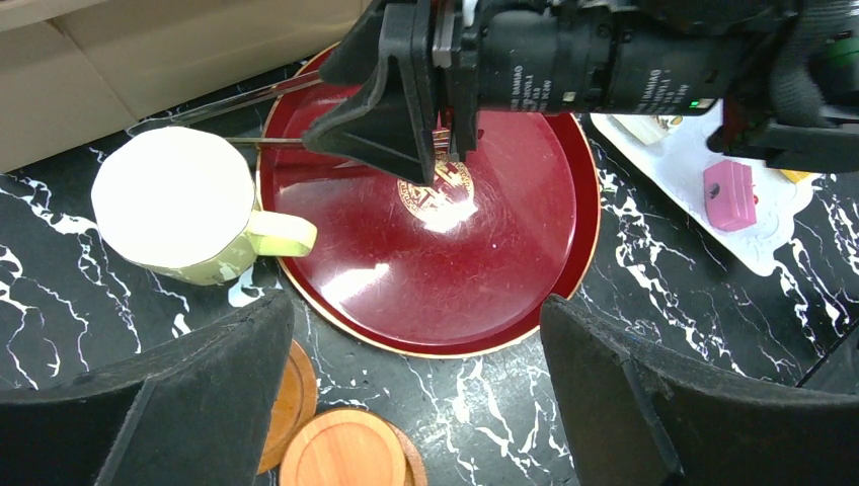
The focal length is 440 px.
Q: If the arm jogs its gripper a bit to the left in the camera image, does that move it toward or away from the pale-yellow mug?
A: Toward
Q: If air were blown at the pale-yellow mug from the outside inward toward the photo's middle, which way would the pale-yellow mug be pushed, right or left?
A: Right
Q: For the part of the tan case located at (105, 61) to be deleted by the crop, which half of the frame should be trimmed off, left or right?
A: Left
